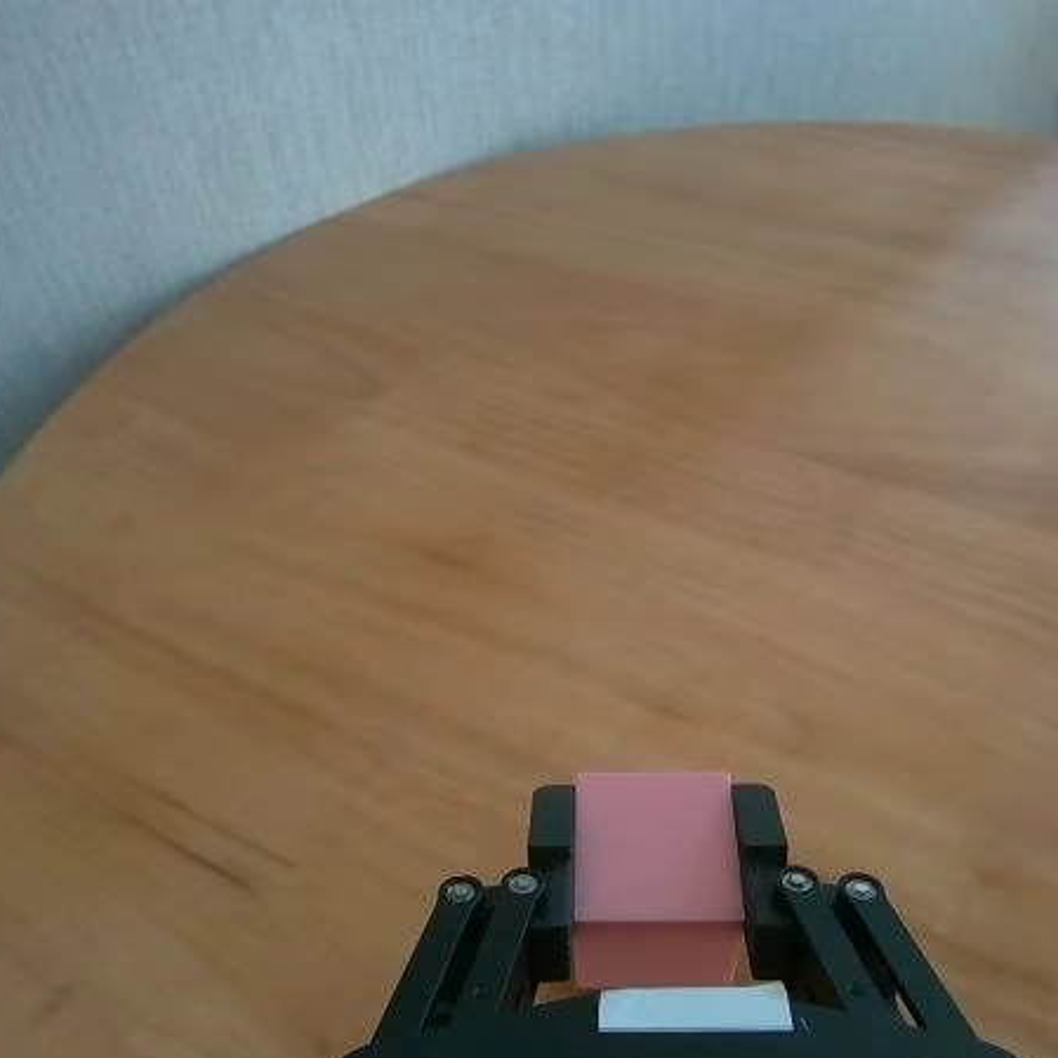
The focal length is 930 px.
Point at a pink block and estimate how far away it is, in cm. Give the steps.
Location: (658, 854)
Edges: (576, 880), (738, 880)
Apparent span = 738 - 576 = 162 px
Actual span ≈ 2.7 cm
Depth = focal length × actual span / apparent span = 930 × 2.7 / 162 = 15.5 cm
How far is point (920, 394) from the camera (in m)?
0.317
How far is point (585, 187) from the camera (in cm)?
44.1
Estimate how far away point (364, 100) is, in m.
0.408
